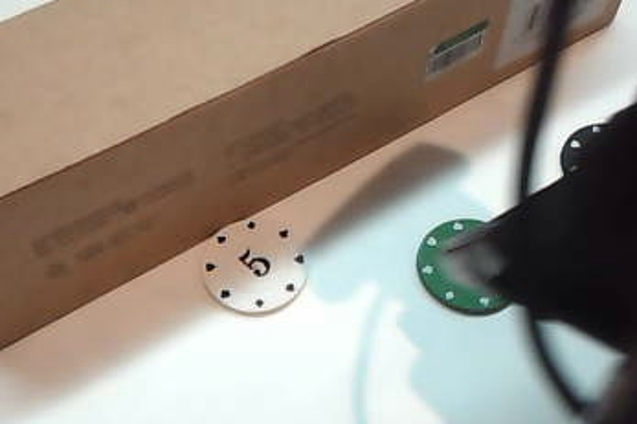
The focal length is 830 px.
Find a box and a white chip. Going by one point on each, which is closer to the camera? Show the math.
Box: pixel (46, 155), depth ≈ 23.6 cm
White chip: pixel (254, 265), depth ≈ 29.6 cm
Compare the depths: 23.6 < 29.6
Closer to the camera: box
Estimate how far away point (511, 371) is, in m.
0.281
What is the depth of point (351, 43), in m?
0.268
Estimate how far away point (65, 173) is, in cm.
23.6
